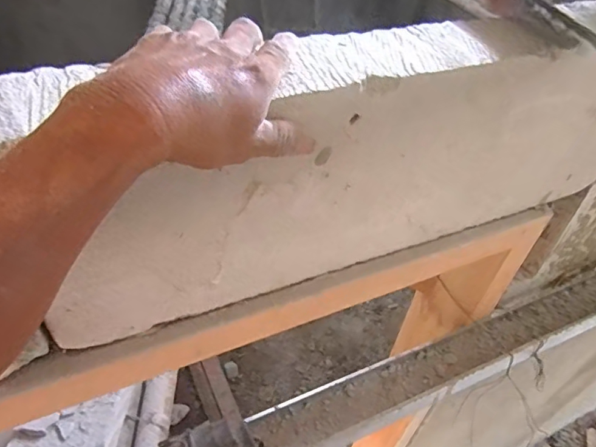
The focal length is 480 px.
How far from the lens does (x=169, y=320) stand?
403mm

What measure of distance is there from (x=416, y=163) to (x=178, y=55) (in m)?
0.216

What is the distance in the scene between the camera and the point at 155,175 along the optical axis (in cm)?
29.7

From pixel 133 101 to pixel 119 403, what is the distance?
0.661 meters

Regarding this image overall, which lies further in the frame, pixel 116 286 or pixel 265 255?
pixel 265 255

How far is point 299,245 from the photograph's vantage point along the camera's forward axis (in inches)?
16.16

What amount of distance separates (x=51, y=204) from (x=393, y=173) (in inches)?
10.32

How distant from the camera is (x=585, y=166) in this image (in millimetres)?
529

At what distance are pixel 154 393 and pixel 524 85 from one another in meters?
0.754

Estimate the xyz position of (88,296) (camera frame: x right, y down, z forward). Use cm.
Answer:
(-14.9, 5.2, 34.4)

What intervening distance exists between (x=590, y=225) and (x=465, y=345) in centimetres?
24.3

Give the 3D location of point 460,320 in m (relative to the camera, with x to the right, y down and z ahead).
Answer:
(0.238, 0.142, 0.675)

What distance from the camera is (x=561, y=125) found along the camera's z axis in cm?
45.4

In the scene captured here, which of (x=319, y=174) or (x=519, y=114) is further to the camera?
(x=519, y=114)

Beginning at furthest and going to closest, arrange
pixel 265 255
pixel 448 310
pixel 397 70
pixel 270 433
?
pixel 448 310 → pixel 270 433 → pixel 265 255 → pixel 397 70

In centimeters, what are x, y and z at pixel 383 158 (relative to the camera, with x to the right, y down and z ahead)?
(6.8, -5.1, 37.7)

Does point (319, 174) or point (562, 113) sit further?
point (562, 113)

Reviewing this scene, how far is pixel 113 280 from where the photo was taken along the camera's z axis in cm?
34.5

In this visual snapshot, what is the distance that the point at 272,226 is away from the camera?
1.243ft

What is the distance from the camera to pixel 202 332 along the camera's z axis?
16.23 inches

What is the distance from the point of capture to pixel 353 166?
36.9cm

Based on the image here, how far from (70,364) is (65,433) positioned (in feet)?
1.347

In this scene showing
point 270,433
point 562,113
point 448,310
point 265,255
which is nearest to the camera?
point 265,255
